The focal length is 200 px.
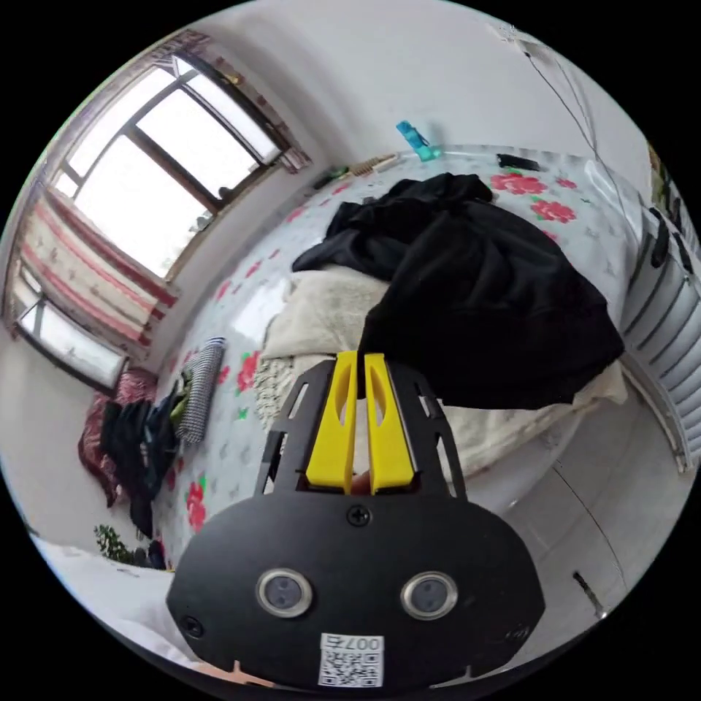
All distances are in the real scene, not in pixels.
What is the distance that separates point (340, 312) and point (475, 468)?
0.403m

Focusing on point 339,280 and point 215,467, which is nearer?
point 339,280

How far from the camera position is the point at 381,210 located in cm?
36.9

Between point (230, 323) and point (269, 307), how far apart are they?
1.404 feet

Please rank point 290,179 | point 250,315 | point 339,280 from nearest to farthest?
point 339,280, point 250,315, point 290,179

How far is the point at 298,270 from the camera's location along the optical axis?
1.977ft

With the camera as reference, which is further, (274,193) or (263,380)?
(274,193)

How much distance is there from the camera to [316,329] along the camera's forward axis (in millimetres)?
498

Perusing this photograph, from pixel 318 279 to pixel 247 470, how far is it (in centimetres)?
62.6

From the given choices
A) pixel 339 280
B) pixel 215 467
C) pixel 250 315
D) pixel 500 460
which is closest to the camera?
pixel 500 460

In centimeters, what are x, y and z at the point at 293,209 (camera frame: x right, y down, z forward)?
(-58.9, -152.6, 173.3)

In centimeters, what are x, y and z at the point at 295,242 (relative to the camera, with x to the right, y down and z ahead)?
(-36.7, -75.7, 119.6)

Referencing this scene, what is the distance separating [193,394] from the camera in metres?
0.799

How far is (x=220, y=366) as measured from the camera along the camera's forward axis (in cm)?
97.4

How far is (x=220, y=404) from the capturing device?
2.652 ft

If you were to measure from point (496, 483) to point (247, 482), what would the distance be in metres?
0.678

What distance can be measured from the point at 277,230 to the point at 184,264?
1121 millimetres

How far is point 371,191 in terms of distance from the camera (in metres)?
1.015

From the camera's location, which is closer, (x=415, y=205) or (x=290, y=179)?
(x=415, y=205)

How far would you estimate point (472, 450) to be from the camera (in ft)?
0.939

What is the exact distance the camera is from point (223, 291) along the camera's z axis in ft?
5.303

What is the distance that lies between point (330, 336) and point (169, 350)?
2.738 meters

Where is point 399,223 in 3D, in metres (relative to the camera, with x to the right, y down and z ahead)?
(0.103, -0.283, 0.371)
